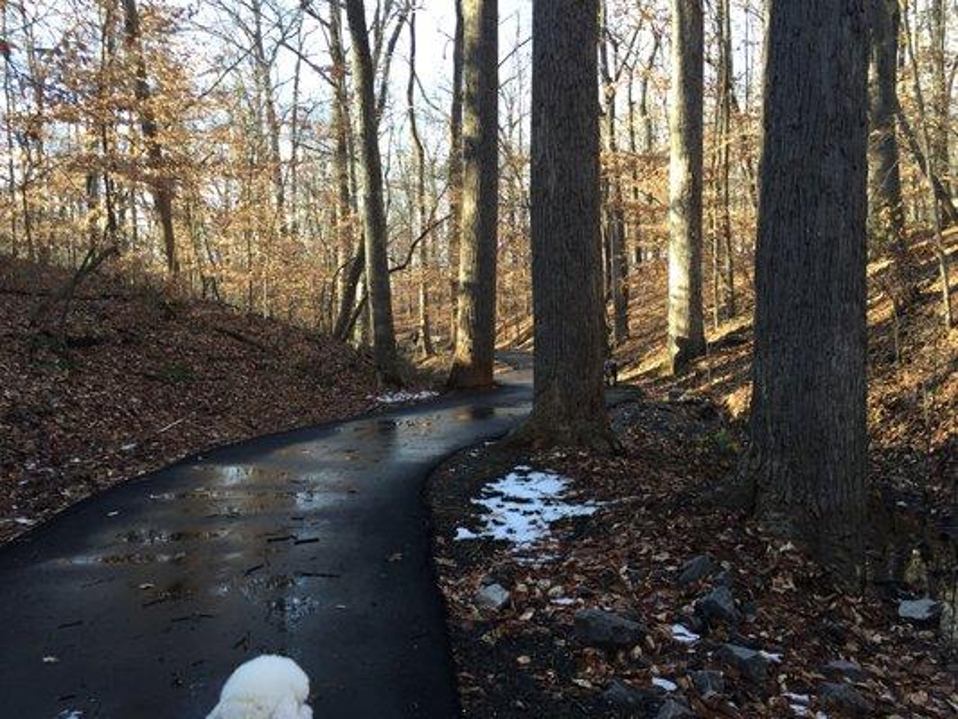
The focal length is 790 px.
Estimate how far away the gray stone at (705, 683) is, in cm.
420.3
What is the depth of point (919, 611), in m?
5.602
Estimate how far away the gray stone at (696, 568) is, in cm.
541.8
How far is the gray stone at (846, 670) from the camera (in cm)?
455.5
